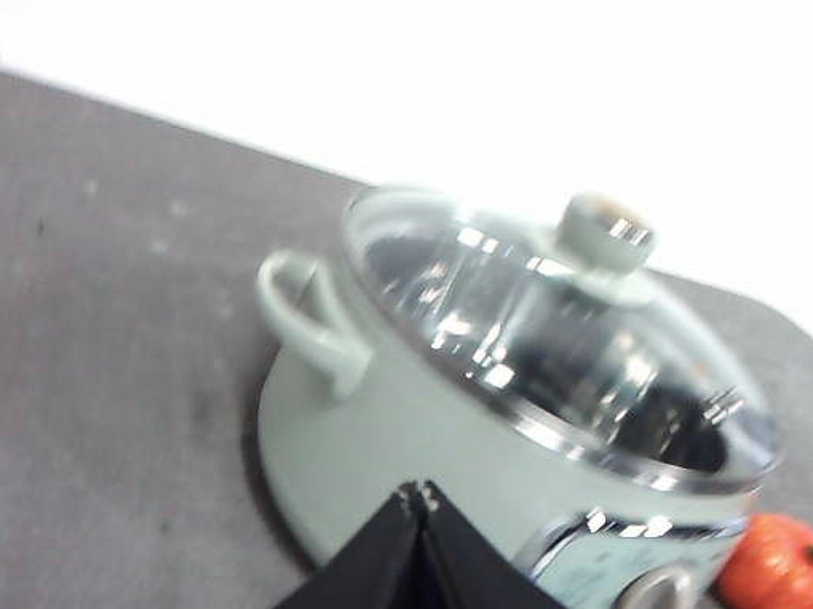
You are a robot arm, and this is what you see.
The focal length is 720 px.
Q1. If the knob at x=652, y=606 had to be moved to sit on the centre marker, should it go right or left?
A. left
B. right
A1. A

Q2. To tow the knob closer to the centre of the photo, which side of it should the rope be tied to, right or left?
A. left
B. right
A2. A

